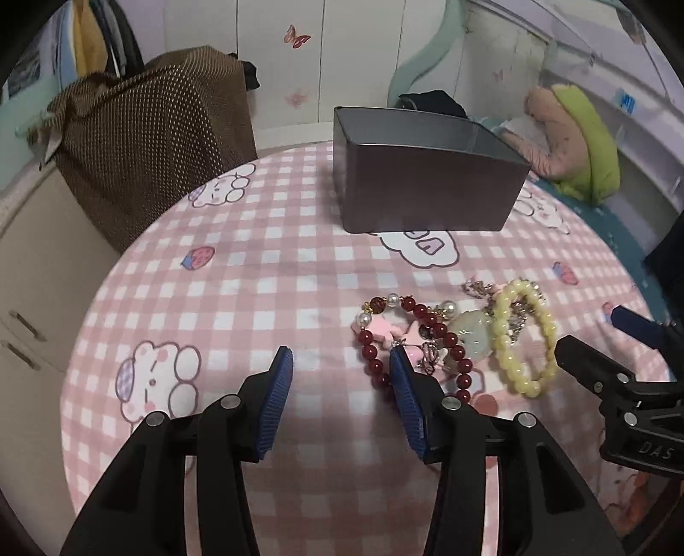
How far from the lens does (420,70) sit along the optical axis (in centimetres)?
103.2

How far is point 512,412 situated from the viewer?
11.1 centimetres

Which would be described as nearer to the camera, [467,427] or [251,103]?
[467,427]

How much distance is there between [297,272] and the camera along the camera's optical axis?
6.48 inches

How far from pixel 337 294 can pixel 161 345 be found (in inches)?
4.43

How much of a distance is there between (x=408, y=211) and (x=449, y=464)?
0.16 m

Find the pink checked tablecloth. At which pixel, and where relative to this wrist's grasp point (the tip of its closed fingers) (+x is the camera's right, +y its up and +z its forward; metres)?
(265,274), offset (-0.049, 0.043, 0.033)

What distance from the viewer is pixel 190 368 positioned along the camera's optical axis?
0.398ft

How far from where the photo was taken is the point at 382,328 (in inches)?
5.44

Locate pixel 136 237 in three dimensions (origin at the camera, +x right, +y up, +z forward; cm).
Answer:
(-67.0, 16.0, 65.2)

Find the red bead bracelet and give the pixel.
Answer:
[372, 355]

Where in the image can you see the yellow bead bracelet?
[526,338]

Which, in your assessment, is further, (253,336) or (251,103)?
(251,103)

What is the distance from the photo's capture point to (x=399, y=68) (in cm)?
102.7

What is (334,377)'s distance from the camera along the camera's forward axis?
12.5cm

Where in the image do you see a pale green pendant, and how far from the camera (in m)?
(470,336), 0.133 m

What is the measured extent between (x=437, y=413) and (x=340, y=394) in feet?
0.19

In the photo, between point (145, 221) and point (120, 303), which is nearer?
point (120, 303)

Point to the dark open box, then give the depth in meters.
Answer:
[428,188], 0.162 meters

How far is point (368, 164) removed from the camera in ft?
0.48

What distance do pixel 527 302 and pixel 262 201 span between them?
22.1 centimetres

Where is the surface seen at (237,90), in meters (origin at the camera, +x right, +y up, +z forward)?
(-0.350, 0.644, 0.641)
